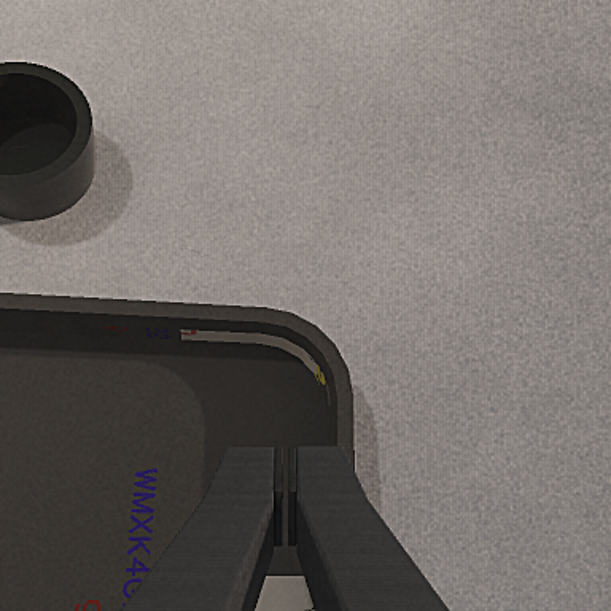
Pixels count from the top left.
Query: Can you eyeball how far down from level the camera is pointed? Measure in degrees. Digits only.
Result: 66
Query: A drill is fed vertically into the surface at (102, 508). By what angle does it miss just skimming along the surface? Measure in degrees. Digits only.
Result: 90
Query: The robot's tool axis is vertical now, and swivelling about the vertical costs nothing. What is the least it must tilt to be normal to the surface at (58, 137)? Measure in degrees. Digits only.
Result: 0
